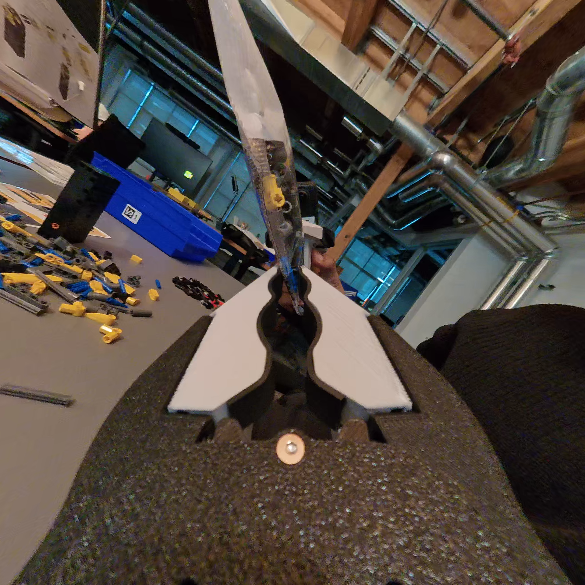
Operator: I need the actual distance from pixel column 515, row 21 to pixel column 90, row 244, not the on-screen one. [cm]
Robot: The distance is about 330.7 cm.
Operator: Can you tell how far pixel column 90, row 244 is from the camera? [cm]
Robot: Somewhere near 36.6 cm.
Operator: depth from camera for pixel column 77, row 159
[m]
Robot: Estimated at 1.719 m.
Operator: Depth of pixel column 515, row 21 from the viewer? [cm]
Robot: It's 193.2 cm away.
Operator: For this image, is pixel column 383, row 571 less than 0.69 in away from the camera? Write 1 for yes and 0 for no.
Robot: 0
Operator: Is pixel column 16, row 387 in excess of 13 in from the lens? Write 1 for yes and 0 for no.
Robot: 0
